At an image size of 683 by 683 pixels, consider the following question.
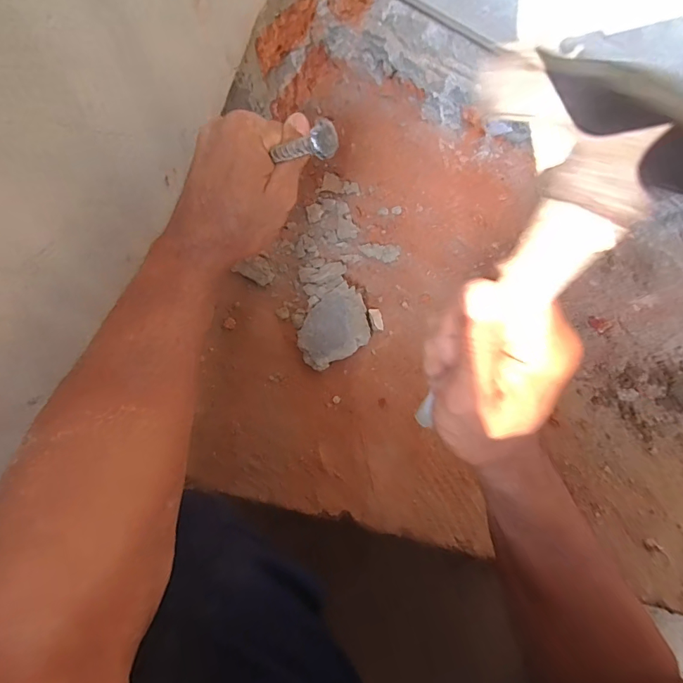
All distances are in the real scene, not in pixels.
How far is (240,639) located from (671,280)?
513mm

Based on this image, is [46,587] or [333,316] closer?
[46,587]

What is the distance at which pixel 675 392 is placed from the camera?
0.457 metres

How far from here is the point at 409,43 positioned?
44.3 cm

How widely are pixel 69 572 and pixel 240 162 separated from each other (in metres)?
0.241

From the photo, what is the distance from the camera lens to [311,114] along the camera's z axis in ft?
1.803

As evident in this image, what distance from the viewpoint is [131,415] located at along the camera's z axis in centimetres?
22.5

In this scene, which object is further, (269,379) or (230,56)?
(269,379)

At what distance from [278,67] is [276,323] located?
0.928ft

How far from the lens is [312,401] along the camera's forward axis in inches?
19.06

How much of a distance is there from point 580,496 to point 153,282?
44.2cm

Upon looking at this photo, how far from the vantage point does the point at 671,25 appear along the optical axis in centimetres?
35.5

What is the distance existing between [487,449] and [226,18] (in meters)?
0.371

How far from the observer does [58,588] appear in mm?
180

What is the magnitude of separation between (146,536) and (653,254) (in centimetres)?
52.6

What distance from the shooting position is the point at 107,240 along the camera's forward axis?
33.0cm

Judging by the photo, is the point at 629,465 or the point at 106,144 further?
the point at 629,465

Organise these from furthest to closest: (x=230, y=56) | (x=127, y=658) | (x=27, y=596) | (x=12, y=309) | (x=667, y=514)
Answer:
(x=667, y=514)
(x=230, y=56)
(x=12, y=309)
(x=127, y=658)
(x=27, y=596)

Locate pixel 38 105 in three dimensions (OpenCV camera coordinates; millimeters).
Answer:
(-171, -133, 236)

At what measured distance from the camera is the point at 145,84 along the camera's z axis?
30.0cm

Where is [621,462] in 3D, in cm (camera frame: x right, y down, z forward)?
(28.4, 12.2, 44.7)

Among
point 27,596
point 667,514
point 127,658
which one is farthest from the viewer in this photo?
point 667,514

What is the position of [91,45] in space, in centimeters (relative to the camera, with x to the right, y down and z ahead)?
(-15.0, -17.8, 25.0)
